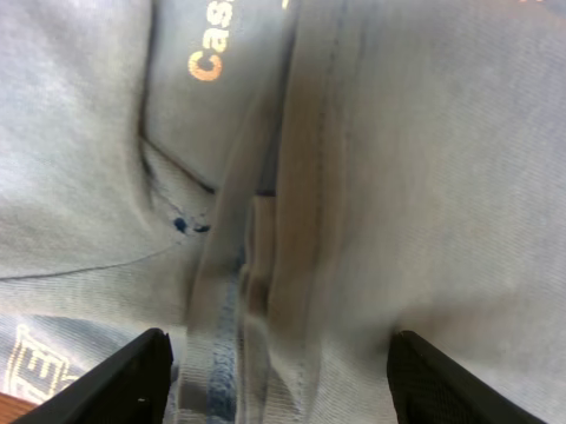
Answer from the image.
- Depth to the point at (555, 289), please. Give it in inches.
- 4.1 inches
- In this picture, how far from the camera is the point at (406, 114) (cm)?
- 9.9 centimetres
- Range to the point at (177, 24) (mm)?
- 98 millimetres
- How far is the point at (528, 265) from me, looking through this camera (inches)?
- 4.1 inches
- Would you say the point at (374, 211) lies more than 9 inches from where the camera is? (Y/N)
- N
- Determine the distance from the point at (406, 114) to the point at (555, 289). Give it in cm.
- 6.4 centimetres
